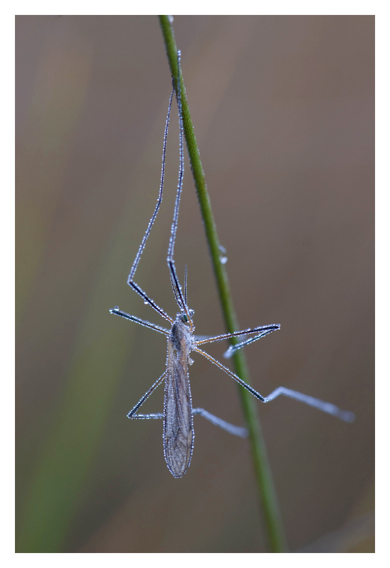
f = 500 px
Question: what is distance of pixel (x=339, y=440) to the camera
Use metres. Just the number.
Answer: 0.080

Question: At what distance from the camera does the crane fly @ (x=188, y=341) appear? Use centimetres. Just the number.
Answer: 5.7

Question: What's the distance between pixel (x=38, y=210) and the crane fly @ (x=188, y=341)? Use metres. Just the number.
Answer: 0.033

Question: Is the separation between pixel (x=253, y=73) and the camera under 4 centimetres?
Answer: no

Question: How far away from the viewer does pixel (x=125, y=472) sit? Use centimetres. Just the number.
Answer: 7.5

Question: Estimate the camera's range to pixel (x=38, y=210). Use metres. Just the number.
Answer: 0.075

